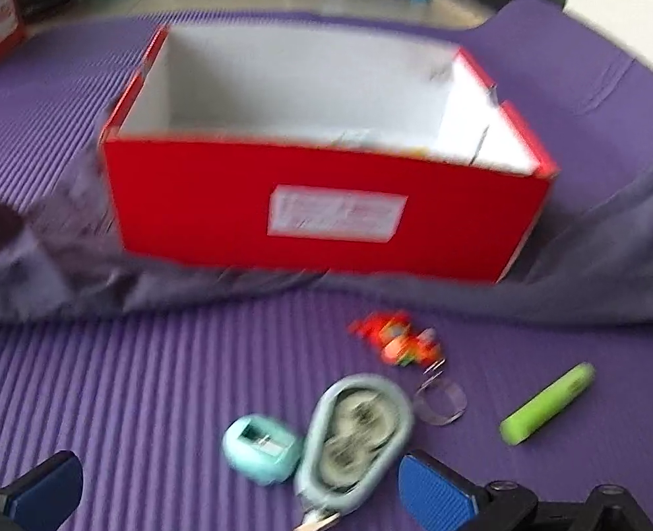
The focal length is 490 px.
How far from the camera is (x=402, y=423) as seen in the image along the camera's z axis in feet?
0.810

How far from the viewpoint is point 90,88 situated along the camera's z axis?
59.1cm

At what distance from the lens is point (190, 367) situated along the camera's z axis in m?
0.275

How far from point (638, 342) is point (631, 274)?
0.179 feet

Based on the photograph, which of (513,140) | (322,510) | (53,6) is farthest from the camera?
(53,6)

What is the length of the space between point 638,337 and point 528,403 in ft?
0.528

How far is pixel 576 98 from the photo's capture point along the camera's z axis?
74.6 cm

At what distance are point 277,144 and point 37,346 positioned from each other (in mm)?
192

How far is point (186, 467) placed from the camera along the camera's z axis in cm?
22.8

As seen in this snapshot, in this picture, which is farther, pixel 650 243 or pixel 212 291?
pixel 650 243

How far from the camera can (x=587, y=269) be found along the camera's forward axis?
1.138 feet

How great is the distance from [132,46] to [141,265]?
0.617m

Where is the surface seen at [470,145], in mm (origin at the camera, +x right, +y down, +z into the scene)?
(127, -105, 411)

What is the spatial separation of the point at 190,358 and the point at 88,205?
18.1 cm

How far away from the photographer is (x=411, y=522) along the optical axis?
0.729ft

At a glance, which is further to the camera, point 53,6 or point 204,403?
point 53,6

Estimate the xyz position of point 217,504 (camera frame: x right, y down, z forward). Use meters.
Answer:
(-0.051, 0.115, 0.216)

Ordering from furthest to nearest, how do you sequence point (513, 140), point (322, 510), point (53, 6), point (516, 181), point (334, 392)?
1. point (53, 6)
2. point (513, 140)
3. point (516, 181)
4. point (334, 392)
5. point (322, 510)

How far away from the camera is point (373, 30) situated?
3.063 feet

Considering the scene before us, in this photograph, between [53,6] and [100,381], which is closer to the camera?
[100,381]

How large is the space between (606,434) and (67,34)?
1080 mm

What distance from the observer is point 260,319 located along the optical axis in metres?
0.310

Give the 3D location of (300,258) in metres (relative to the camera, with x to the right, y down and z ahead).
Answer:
(-0.017, -0.005, 0.331)
